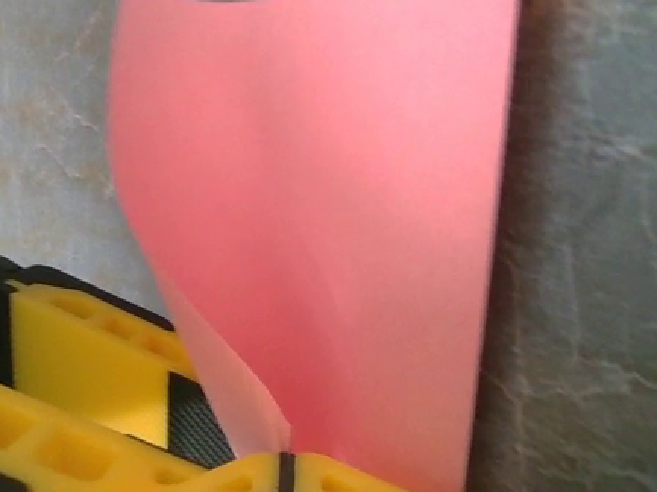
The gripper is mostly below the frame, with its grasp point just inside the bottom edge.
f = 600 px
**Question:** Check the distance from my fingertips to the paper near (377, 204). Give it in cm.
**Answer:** about 4.5 centimeters

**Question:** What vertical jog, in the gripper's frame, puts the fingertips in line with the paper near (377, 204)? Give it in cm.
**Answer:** up: 4.2 centimeters

